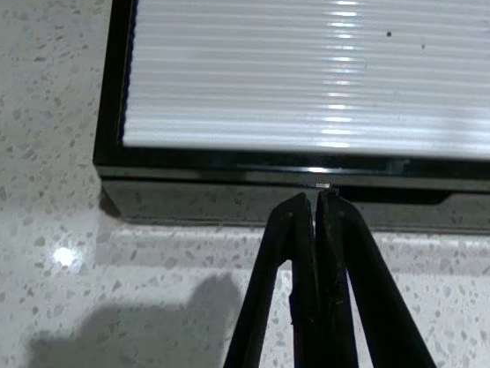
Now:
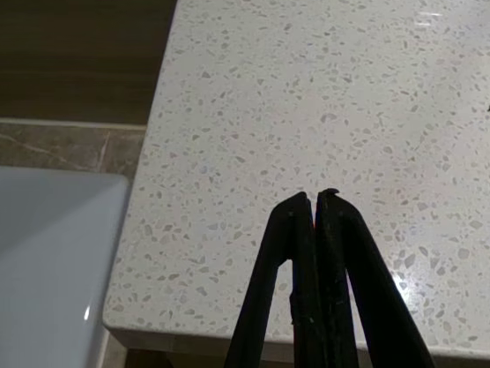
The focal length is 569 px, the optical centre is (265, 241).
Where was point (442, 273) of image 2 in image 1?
out of view
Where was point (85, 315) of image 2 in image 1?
out of view
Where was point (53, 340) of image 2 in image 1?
out of view
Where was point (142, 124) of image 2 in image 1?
out of view
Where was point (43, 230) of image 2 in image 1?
out of view
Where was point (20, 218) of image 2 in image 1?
out of view
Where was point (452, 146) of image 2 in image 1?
out of view
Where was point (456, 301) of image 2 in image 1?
out of view
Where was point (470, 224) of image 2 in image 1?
out of view
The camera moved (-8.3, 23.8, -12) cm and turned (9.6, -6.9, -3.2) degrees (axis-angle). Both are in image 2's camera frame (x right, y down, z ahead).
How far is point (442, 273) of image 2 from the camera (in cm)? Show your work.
Match in image 1: out of view, so can't triangulate
Estimated depth ≈ 27.2 cm
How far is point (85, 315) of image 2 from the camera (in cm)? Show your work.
Match in image 1: out of view, so can't triangulate
Estimated depth ≈ 49.6 cm
